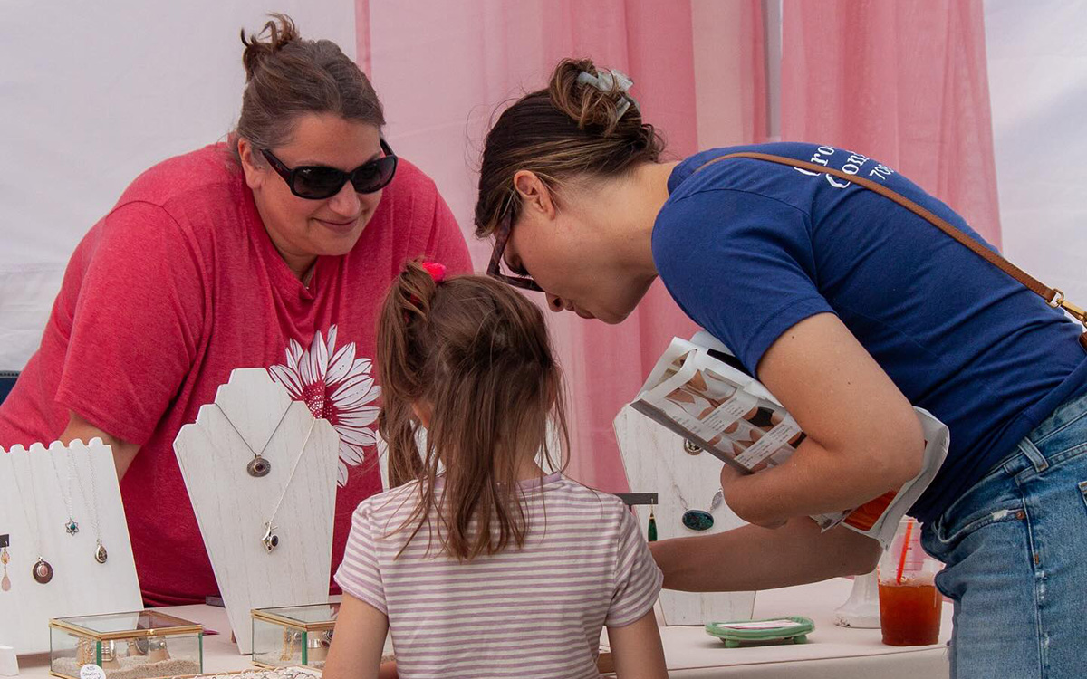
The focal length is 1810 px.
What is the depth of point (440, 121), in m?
2.88
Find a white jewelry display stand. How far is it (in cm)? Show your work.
Location: (259, 496)
Opposite edges: (248, 368), (250, 651)
Apparent size = sqrt((250 - 248)**2 + (651 - 368)**2) = 283 px
Real size ~ 32.8 cm
Distance = focal length * real size / apparent size = 1810 * 32.8 / 283 = 209.8 cm
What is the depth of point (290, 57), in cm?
238.7
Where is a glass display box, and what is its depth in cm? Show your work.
Location: (293, 635)
Opposite edges: (254, 645), (335, 625)
Apparent size = sqrt((335 - 254)**2 + (645 - 625)**2) = 83 px
Real size ~ 9.1 cm
Distance = focal length * real size / apparent size = 1810 * 9.1 / 83 = 198.4 cm
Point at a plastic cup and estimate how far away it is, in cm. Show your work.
Location: (909, 591)
Opposite edges: (906, 517), (911, 645)
Apparent size = sqrt((911 - 906)**2 + (645 - 517)**2) = 128 px
Real size ~ 14.7 cm
Distance = focal length * real size / apparent size = 1810 * 14.7 / 128 = 207.9 cm
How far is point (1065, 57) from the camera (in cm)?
287.5
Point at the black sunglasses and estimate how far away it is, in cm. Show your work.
Location: (336, 177)
Opposite edges: (276, 173), (396, 173)
Apparent size = 396 - 276 = 120 px
Real size ~ 15.6 cm
Distance = focal length * real size / apparent size = 1810 * 15.6 / 120 = 235.3 cm
